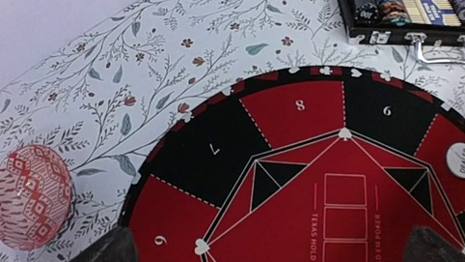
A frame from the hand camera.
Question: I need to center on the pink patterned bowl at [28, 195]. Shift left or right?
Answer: Left

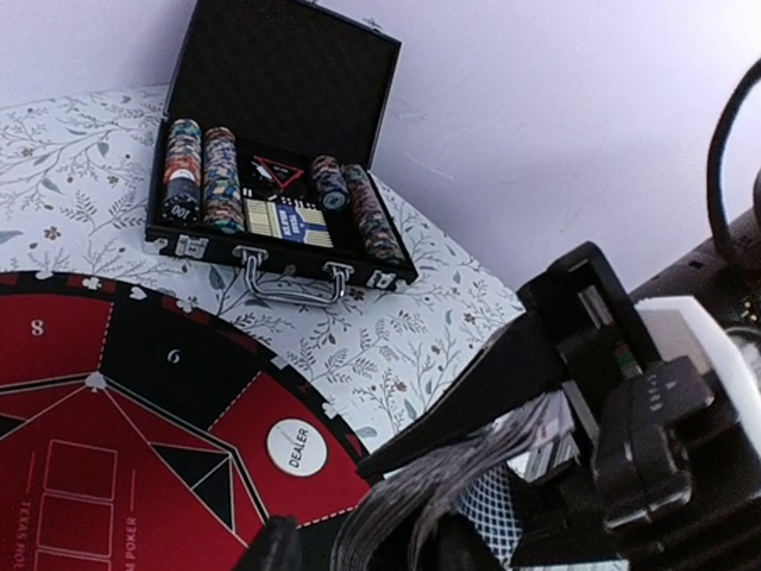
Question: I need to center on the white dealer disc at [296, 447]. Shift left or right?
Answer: Left

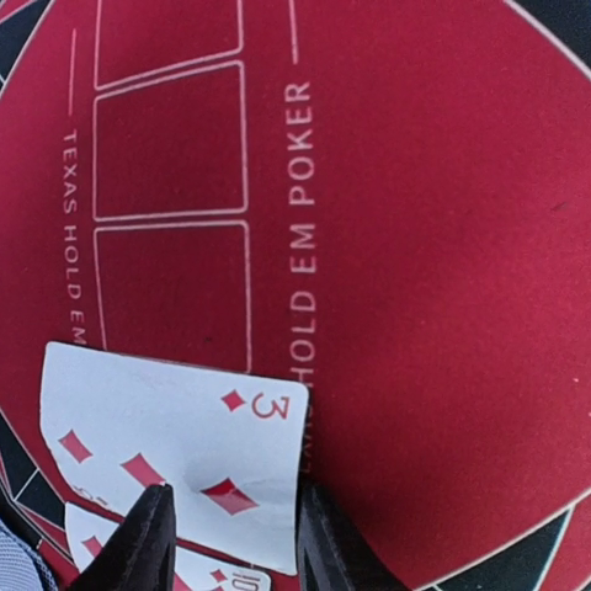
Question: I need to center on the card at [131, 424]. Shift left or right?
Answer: Left

